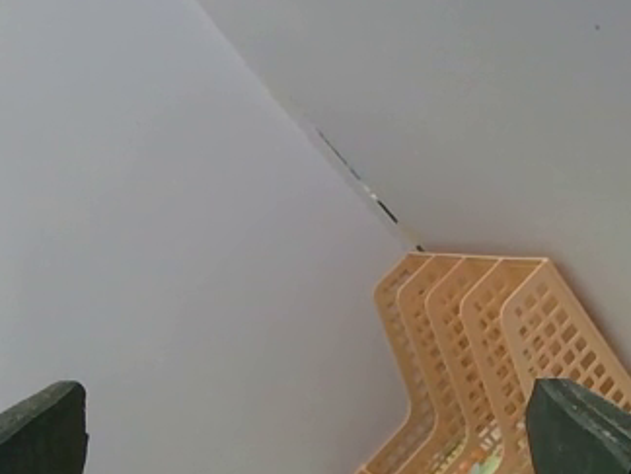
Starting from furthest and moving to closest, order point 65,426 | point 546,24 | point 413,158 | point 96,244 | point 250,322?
point 250,322
point 96,244
point 413,158
point 546,24
point 65,426

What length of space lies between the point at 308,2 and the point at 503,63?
0.269m

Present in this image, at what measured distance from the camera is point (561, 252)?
0.788 meters

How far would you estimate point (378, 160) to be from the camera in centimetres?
98.5

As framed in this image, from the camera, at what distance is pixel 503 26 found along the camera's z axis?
60.9cm

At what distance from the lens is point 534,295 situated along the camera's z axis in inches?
31.43

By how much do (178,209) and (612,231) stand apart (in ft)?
1.792

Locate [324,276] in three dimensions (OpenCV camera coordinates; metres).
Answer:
(0.013, 0.055, 1.068)

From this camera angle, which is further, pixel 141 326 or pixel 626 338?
pixel 141 326

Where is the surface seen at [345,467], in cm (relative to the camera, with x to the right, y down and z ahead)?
(4.3, 32.9, 107.6)

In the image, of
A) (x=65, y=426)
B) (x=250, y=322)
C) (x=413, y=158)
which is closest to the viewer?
(x=65, y=426)

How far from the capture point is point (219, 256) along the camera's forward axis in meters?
1.019

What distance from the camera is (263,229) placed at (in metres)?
1.040

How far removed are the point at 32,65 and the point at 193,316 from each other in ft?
1.196

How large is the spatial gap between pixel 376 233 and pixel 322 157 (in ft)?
0.434

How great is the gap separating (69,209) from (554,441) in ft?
2.959

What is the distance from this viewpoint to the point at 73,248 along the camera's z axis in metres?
0.960

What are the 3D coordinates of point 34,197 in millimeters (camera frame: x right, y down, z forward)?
(-341, -46, 947)

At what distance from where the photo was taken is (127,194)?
3.224ft

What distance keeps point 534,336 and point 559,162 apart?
0.209 meters

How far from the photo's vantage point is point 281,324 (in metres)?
1.047

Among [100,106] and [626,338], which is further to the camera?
[100,106]
